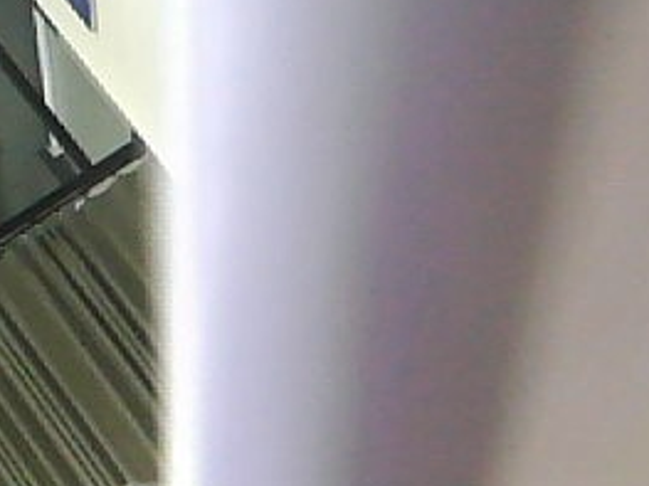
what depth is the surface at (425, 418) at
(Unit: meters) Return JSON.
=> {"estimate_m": 0.061}
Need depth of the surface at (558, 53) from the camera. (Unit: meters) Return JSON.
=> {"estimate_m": 0.096}
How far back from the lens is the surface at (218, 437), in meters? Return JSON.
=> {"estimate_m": 0.058}
